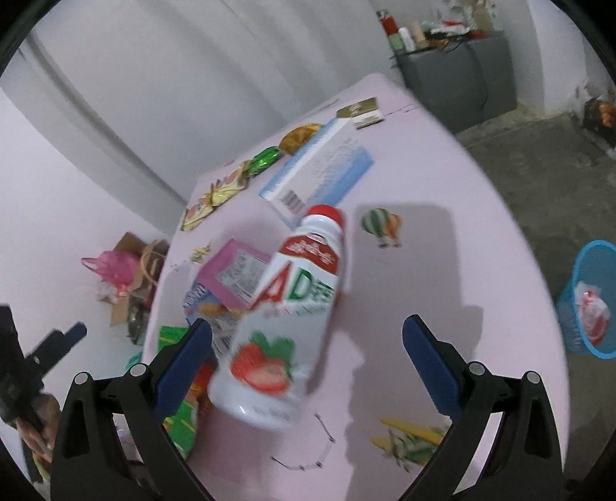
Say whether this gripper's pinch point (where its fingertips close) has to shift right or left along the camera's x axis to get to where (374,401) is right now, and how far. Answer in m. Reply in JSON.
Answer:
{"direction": "right", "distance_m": 0.050}

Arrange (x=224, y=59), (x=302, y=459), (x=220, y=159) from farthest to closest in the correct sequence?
(x=220, y=159) > (x=224, y=59) > (x=302, y=459)

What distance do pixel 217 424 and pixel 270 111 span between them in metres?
0.98

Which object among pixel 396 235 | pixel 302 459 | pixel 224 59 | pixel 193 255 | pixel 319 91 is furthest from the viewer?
pixel 319 91

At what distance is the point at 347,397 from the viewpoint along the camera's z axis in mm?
160

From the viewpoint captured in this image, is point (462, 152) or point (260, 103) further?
point (260, 103)

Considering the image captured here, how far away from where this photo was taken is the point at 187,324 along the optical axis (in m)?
0.32

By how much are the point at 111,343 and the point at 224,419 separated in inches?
61.66

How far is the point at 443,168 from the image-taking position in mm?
214

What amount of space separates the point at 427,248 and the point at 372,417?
0.14 metres

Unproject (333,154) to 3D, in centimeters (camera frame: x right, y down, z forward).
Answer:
(2.9, -10.6, 23.4)

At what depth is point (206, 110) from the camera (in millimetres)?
761

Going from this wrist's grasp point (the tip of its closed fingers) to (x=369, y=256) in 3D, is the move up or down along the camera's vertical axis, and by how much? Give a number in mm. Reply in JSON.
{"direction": "up", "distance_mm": 36}

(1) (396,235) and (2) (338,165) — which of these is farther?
(2) (338,165)

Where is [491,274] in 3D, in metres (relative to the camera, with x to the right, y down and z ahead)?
(0.144, 0.015, 0.144)

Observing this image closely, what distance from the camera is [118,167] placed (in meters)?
0.93

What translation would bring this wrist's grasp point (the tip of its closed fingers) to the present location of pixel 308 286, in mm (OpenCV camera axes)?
(0, -16, 31)

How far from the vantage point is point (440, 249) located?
0.18 m

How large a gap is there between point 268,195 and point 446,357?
0.20 m

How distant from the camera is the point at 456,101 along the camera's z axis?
66.2 centimetres

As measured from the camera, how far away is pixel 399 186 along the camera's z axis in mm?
235

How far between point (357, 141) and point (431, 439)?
0.946ft

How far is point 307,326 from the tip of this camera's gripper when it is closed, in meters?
0.02

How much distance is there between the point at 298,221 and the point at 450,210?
0.15 m

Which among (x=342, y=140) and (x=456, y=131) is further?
(x=456, y=131)

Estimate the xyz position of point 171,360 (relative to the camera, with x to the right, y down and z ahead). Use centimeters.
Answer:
(-4.9, 3.9, 7.1)

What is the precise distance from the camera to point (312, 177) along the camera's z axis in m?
0.23
